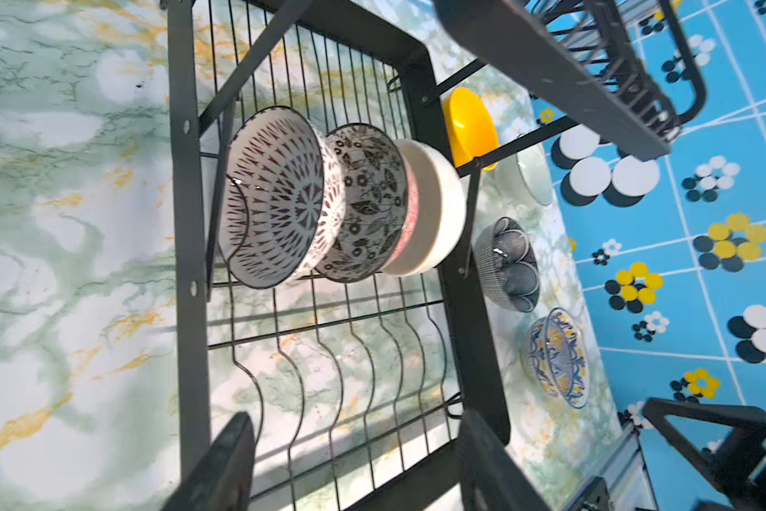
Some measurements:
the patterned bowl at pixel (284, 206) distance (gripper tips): 19.3 centimeters
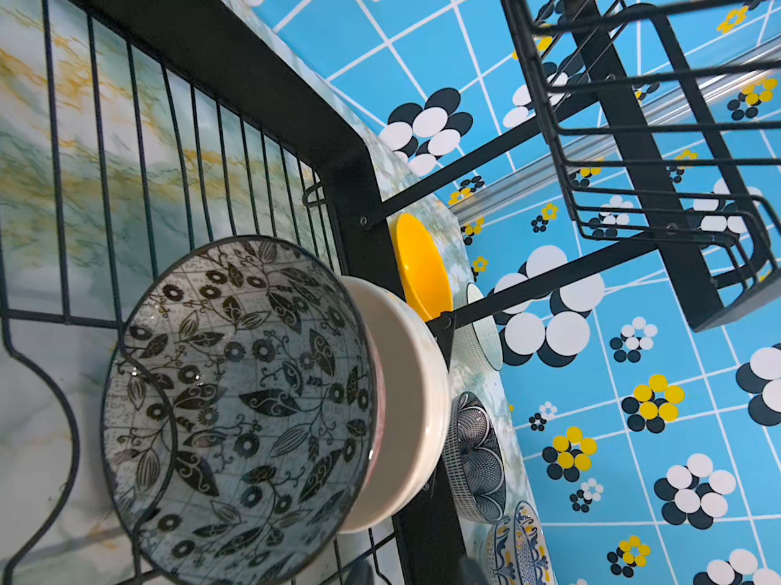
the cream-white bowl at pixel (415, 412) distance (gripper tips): 8.6 centimeters
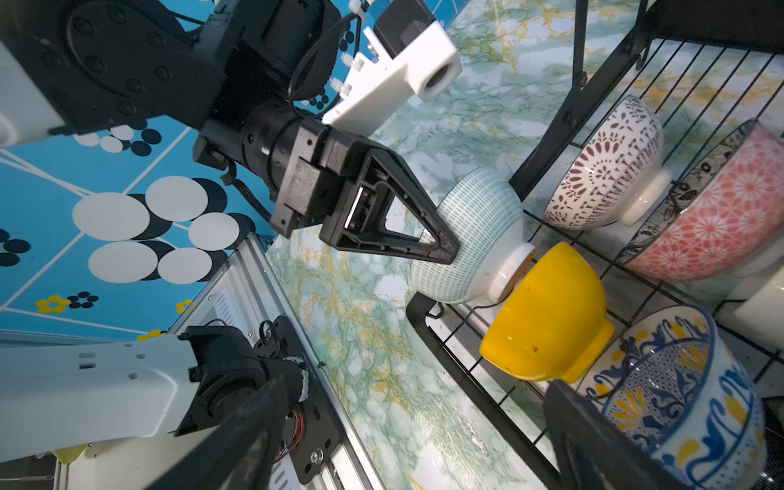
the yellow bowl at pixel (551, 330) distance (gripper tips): 12.9 centimeters
